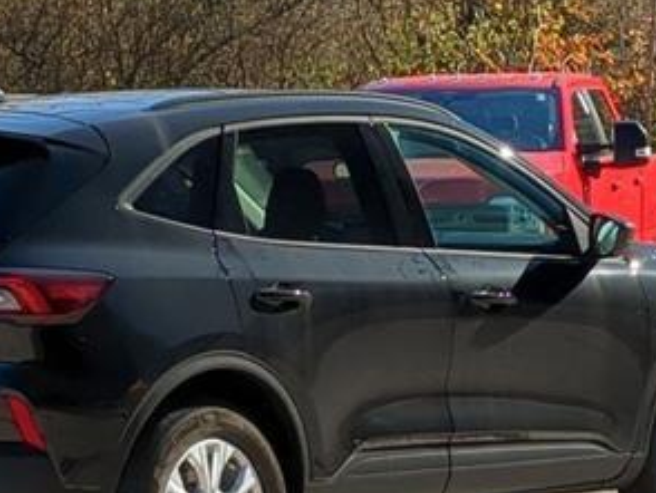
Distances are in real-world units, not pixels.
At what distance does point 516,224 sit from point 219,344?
1.70 m

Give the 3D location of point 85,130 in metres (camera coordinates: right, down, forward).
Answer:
(-0.76, -0.37, 8.50)

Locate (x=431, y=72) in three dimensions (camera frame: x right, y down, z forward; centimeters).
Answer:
(99, -166, 2584)

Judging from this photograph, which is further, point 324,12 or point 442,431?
point 324,12

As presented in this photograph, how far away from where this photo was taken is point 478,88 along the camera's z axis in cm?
1829

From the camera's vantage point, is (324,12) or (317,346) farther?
(324,12)

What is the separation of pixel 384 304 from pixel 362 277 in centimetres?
12

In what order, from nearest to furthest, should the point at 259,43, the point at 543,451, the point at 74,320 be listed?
the point at 74,320 < the point at 543,451 < the point at 259,43

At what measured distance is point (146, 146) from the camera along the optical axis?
8.55 m

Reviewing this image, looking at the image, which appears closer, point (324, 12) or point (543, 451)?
point (543, 451)

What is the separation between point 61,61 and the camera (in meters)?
25.6

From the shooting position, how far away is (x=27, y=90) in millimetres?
25273

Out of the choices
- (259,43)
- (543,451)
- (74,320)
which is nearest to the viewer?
(74,320)

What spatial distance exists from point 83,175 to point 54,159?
0.10 meters

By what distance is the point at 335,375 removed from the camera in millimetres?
8813

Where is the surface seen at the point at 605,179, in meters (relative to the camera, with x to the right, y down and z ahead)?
(1.87, -0.45, 18.32)

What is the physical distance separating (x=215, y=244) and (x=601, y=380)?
6.06 feet

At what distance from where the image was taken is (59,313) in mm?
8012

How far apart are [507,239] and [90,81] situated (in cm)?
1617

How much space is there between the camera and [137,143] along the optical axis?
28.0 ft

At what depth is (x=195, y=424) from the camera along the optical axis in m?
8.35

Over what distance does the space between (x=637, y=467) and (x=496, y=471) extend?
761mm

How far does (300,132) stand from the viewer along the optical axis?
29.9ft
